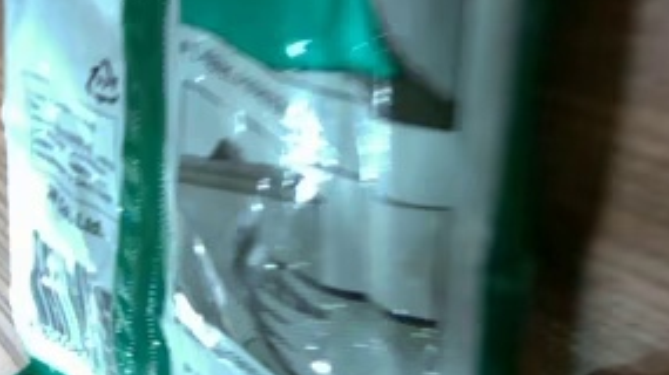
extra camera distance the spot at pixel [36, 71] compared to the spot at pixel [463, 1] = 73 mm.
the spot at pixel [588, 345] z distance from camera = 94 mm.
shallower of the spot at pixel [526, 146] and the spot at pixel [76, 350] = The spot at pixel [526, 146].
the spot at pixel [663, 41] distance to camera = 75 mm.
camera depth of the spot at pixel [550, 216] = 92 mm.
Distance (the spot at pixel [588, 345], the spot at pixel [463, 1]) = 44 mm.
